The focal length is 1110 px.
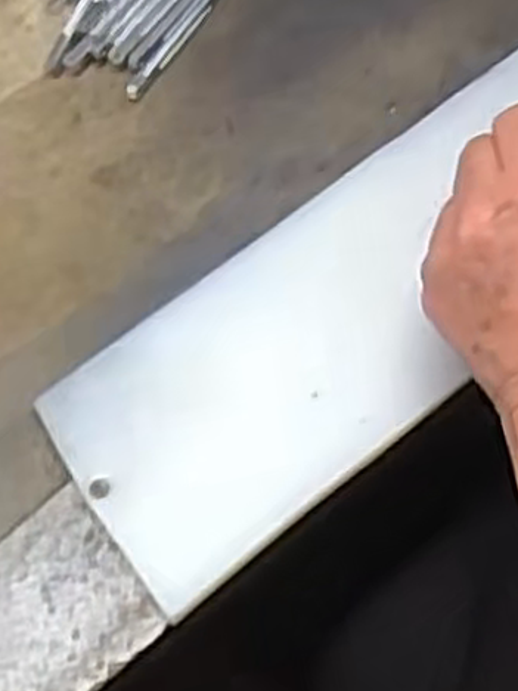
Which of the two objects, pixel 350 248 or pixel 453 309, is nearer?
pixel 453 309

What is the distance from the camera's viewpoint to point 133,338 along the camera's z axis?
41.1 centimetres

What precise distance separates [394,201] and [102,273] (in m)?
0.116

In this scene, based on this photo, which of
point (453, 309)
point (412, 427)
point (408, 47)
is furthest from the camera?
point (408, 47)

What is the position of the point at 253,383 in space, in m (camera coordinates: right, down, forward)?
(-0.002, 0.013, 0.399)

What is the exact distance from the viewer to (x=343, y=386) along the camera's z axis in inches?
15.59

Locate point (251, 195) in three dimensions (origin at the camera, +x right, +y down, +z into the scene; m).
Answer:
(-0.003, -0.060, 0.442)

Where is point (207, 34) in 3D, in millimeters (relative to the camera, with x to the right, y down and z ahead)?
(-23, -135, 472)

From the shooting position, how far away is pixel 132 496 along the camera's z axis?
39.2 cm

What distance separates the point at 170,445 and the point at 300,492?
0.048m

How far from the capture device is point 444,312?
34.5 cm

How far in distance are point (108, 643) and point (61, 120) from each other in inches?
8.35

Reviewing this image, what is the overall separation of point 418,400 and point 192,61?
18.1 centimetres

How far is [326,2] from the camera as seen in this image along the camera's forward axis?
0.472 meters

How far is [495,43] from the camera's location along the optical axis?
0.445 m

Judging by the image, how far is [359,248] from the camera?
41.3 cm

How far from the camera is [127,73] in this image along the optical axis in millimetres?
469

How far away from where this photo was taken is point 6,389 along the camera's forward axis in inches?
16.65

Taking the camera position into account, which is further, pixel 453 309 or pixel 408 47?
pixel 408 47

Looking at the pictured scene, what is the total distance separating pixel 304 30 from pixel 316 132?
5.4 cm

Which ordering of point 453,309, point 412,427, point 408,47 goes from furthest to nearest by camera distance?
point 408,47 > point 412,427 > point 453,309

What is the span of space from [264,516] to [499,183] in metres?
0.141
